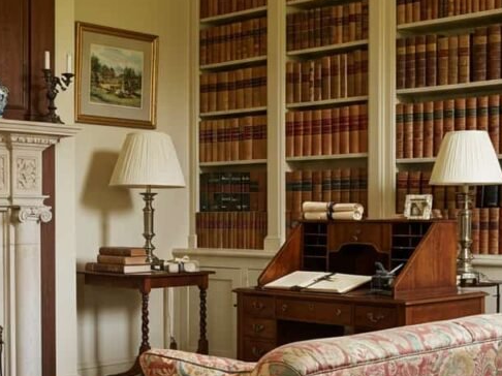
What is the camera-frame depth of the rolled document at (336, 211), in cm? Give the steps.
Opposite edges: (301, 211), (364, 211)
Physical span parallel to the image plane ≈ 31.4 cm
Span in pixels = 364 - 301 = 63 px
Focal length ≈ 950 px
Distance = focal length · physical span / span in pixels = 950 · 31.4 / 63 = 473.5 cm
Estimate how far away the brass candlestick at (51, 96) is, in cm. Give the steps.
Opposite edges: (65, 72), (55, 123)
Physical span parallel to the image plane ≈ 27.1 cm
Span in pixels = √((65 - 55)² + (123 - 72)²) = 52 px
Distance = focal length · physical span / span in pixels = 950 · 27.1 / 52 = 495.1 cm
